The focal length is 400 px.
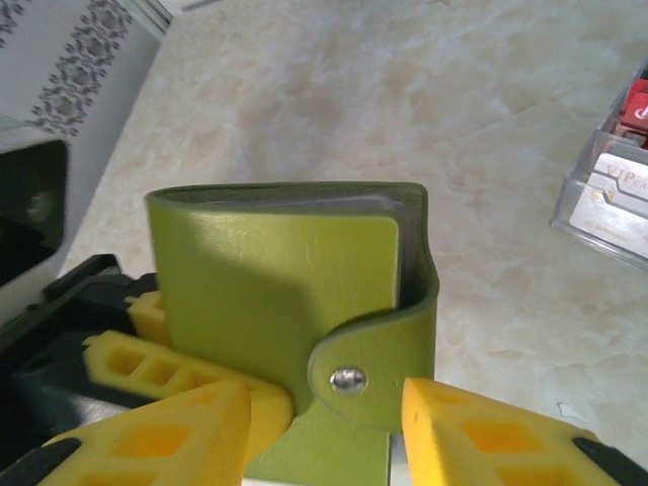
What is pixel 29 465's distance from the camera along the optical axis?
57 millimetres

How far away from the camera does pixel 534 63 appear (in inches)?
13.39

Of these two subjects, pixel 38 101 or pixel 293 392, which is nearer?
pixel 293 392

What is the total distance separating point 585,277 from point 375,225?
240mm

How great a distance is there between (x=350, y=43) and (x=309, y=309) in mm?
437

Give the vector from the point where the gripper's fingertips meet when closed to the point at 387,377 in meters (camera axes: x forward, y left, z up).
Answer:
(0.018, -0.017, -0.001)

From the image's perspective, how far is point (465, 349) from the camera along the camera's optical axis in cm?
28.8

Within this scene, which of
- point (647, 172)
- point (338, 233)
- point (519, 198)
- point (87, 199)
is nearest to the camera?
point (338, 233)

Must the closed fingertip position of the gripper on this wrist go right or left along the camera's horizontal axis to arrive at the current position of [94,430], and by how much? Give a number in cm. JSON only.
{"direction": "left", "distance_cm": 3.9}

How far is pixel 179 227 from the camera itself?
10.8 centimetres

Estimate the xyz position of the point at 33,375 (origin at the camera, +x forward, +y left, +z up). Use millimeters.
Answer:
(111, 82, -36)

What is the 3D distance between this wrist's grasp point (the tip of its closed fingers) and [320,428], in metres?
0.04

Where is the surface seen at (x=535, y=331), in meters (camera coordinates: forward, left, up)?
(0.271, -0.144, -0.058)

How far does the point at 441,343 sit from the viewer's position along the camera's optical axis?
298 mm

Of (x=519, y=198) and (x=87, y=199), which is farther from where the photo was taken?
(x=87, y=199)

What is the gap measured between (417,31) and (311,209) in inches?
15.66

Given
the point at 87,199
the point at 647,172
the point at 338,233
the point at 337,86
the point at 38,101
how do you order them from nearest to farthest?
the point at 338,233 → the point at 647,172 → the point at 337,86 → the point at 38,101 → the point at 87,199

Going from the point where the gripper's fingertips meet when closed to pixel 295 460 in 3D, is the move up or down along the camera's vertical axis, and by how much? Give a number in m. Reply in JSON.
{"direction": "down", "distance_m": 0.037}

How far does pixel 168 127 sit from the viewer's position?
593mm

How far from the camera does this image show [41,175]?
4.79 inches

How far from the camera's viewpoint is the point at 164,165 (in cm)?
56.3

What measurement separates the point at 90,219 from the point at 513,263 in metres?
0.60

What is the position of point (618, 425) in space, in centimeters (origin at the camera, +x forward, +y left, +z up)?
(23.3, -17.4, -10.5)

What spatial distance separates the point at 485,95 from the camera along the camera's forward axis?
0.35 metres

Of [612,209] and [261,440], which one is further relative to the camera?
[612,209]

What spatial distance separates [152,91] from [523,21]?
559 millimetres

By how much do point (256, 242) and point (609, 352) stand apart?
0.25 metres
